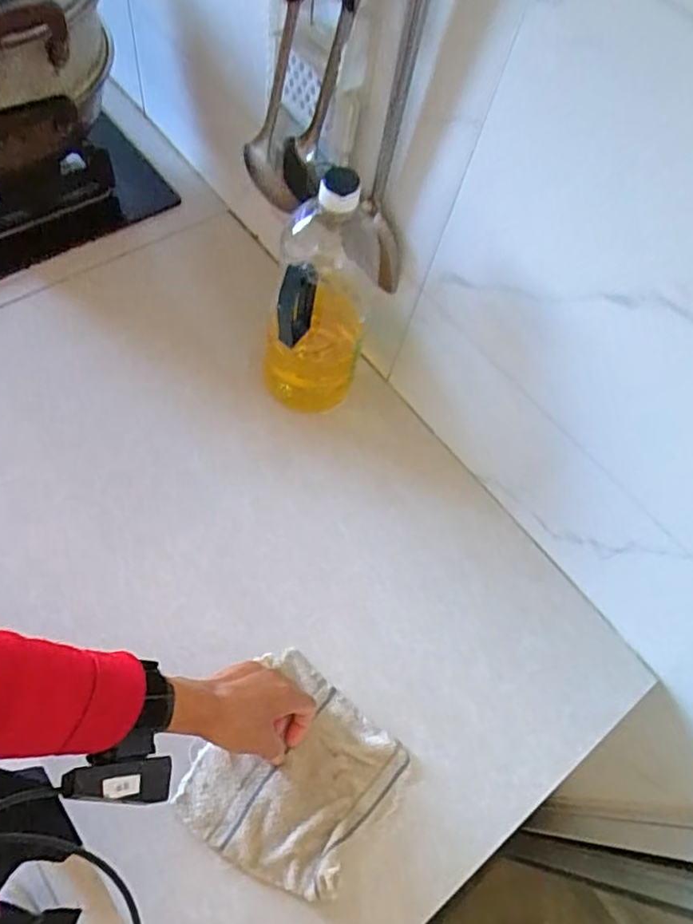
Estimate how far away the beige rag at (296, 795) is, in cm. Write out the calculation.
Edge pixels: (344, 695), (231, 866)
Physical size ≈ 18.2 cm
Size in pixels = √((344 − 231)² + (866 − 695)²) = 205 px
Focal length ≈ 610 px
Distance = focal length × physical size / size in pixels = 610 × 18.2 / 205 = 54.2 cm
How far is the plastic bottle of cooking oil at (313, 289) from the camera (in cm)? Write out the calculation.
Edge pixels: (341, 167), (303, 412)
Physical size ≈ 25.8 cm
Size in pixels = √((341 − 303)² + (412 − 167)²) = 248 px
Distance = focal length × physical size / size in pixels = 610 × 25.8 / 248 = 63.5 cm
